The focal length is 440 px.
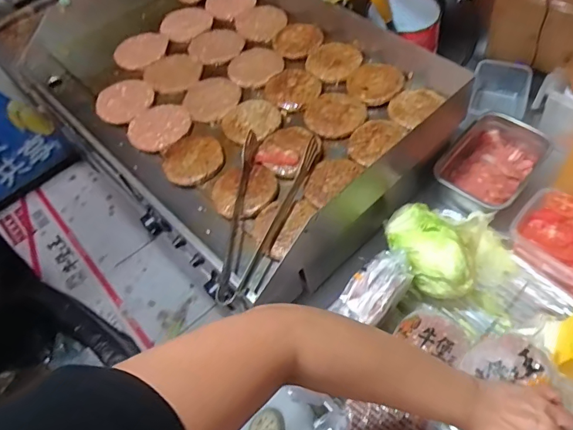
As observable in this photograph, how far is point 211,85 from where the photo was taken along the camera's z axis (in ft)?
2.707

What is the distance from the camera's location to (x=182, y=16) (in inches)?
36.61

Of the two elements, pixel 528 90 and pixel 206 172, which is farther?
pixel 528 90

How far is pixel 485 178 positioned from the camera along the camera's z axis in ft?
2.505

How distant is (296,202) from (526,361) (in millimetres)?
366

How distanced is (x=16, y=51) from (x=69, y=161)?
3.199 ft

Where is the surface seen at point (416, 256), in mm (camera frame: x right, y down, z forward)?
(193, 61, 629)

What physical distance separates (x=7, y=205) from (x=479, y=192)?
5.525 ft

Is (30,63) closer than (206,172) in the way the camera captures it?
No

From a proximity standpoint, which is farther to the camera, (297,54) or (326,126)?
(297,54)

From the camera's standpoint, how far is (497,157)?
78.7cm

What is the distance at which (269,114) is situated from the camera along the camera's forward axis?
29.66 inches

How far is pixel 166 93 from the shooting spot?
82.6cm

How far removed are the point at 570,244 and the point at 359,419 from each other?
0.427m

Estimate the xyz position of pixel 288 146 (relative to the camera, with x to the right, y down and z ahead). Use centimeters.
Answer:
(0.7, -10.7, 70.7)

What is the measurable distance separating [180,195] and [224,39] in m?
0.351

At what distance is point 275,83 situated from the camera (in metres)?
0.787

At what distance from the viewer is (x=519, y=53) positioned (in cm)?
86.3

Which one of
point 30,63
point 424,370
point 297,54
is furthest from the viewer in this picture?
point 30,63

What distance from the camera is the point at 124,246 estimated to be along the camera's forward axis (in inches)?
65.07

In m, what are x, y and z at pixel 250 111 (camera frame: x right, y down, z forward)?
(-0.056, -0.175, 0.764)

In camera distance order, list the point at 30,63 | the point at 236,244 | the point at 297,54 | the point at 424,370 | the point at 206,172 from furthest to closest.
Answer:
the point at 30,63 > the point at 297,54 > the point at 206,172 > the point at 236,244 > the point at 424,370

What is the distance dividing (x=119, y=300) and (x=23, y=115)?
68.5 centimetres
